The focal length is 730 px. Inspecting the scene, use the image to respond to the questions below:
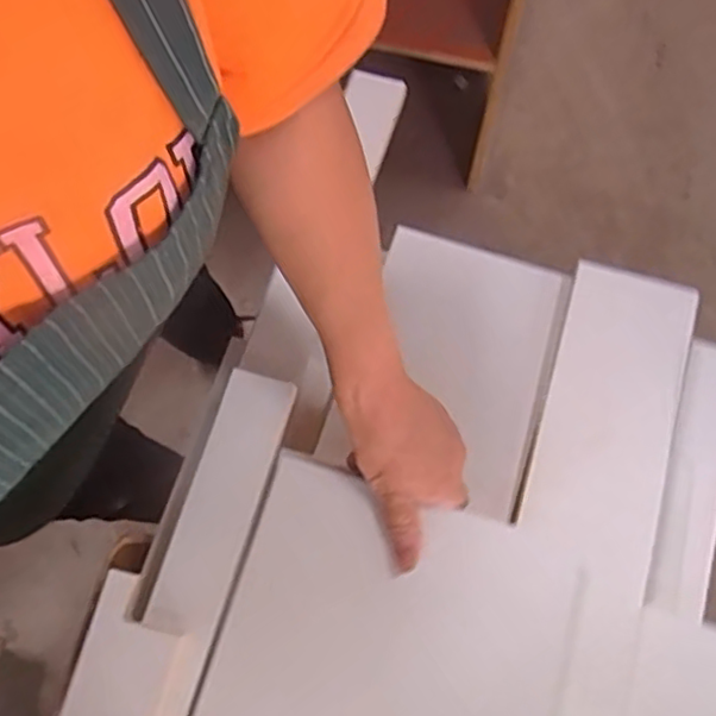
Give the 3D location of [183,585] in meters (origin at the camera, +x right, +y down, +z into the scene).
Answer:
(-0.117, 0.153, 0.491)

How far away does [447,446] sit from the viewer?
49.1 cm

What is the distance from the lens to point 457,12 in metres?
1.15

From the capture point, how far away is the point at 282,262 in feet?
1.48

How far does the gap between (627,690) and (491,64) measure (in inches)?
34.42

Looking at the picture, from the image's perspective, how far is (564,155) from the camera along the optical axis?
1417mm

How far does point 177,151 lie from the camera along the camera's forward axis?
0.942ft

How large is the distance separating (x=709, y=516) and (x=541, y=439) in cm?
15.5

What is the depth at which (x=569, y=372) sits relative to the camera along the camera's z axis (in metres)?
0.59

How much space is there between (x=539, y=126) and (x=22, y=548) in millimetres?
1202

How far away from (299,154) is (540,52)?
3.913 ft

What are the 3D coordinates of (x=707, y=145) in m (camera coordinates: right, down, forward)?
(0.671, -0.408, 1.403)

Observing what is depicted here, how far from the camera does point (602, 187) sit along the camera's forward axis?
55.26 inches

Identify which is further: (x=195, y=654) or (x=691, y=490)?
(x=691, y=490)

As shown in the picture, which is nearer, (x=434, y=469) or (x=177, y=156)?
(x=177, y=156)

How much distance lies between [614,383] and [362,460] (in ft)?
0.73

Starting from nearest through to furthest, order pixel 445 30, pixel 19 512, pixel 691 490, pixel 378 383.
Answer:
pixel 378 383 → pixel 691 490 → pixel 19 512 → pixel 445 30

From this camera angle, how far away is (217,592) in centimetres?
49.0

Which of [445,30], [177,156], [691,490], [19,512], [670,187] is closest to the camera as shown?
[177,156]

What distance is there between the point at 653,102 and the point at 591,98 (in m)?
0.12

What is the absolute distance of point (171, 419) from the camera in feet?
4.16

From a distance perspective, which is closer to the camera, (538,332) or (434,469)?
(434,469)

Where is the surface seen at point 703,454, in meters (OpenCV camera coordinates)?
(0.285, 0.080, 0.602)
